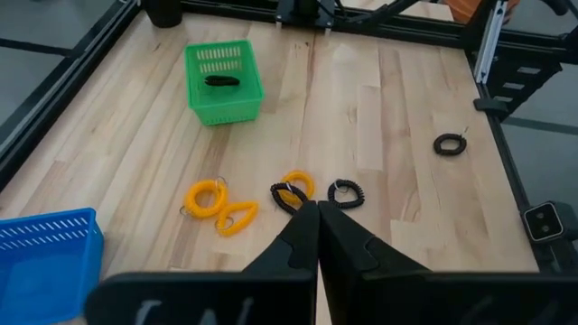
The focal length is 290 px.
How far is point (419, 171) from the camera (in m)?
0.458
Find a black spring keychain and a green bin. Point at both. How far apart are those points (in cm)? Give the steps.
Black spring keychain: at (341, 183), depth ≈ 42.8 cm
Green bin: at (233, 109), depth ≈ 45.0 cm
Offset across the image ≈ 19.8 cm
Depth offset = 45.0 - 42.8 = 2.2 cm
Distance = sqrt(offset across the image^2 + depth offset^2) = sqrt(19.8^2 + 2.2^2) = 19.9 cm
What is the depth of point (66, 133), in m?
0.449
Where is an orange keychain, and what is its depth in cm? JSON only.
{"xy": [295, 175], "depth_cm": 42.9}
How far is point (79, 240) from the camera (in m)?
0.356
